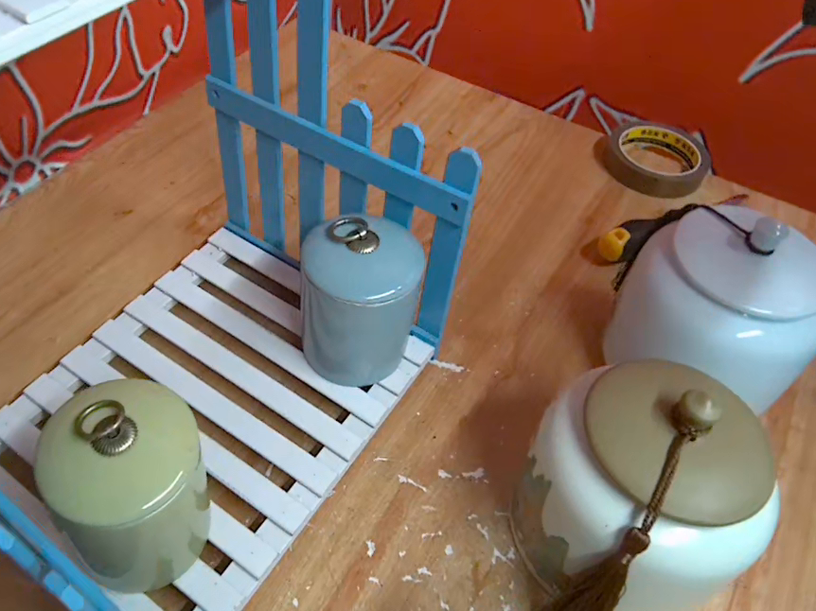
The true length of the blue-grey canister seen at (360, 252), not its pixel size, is 10.9 centimeters.
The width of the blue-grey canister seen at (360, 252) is 7.3 centimeters.
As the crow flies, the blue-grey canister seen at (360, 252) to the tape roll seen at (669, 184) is 40.4 centimeters.
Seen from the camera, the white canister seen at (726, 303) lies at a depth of 39.2 centimeters.
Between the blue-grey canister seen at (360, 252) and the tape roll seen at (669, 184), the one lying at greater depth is the tape roll.
